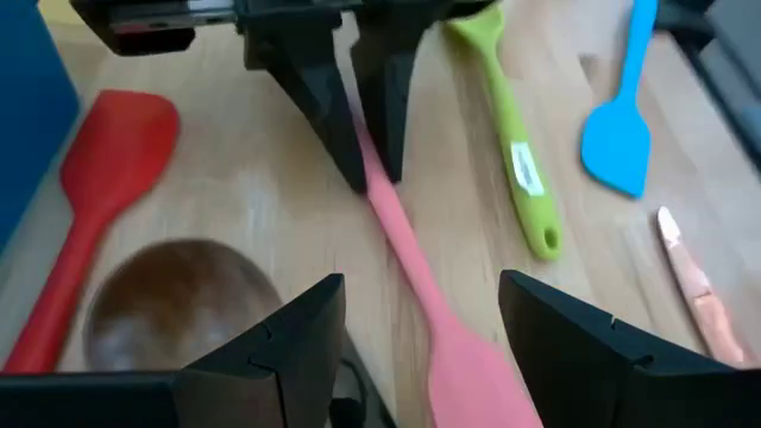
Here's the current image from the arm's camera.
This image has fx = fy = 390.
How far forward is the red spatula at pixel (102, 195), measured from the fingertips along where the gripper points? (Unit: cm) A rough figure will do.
5 cm ahead.
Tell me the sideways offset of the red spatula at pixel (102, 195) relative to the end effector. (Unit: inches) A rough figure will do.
That's 5 in to the left.
